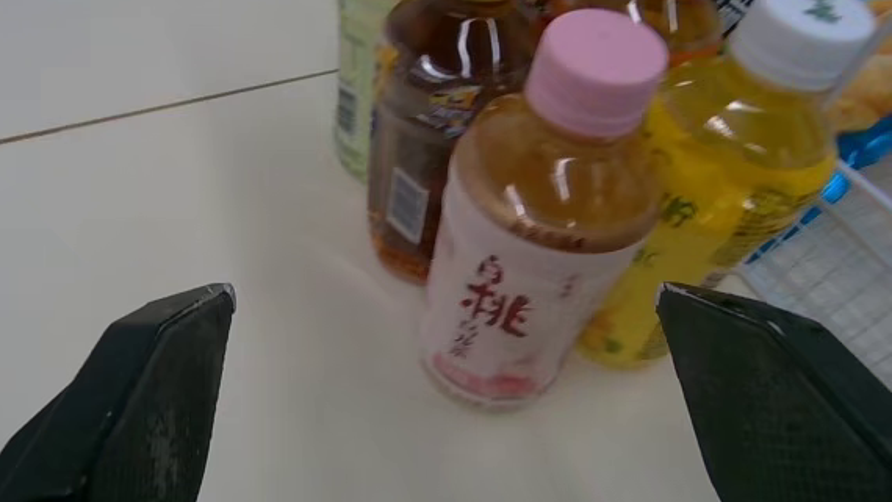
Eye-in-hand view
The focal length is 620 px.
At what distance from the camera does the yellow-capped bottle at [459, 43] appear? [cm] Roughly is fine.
Roughly 20 centimeters.
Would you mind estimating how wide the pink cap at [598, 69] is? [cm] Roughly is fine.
Roughly 3 centimeters.
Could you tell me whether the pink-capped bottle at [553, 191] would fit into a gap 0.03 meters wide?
No.
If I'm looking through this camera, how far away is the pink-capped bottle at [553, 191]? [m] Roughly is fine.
Roughly 0.16 meters.
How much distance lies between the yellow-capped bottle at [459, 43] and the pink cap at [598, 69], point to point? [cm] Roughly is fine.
Roughly 6 centimeters.
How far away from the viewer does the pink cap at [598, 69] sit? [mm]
Roughly 142 millimeters.
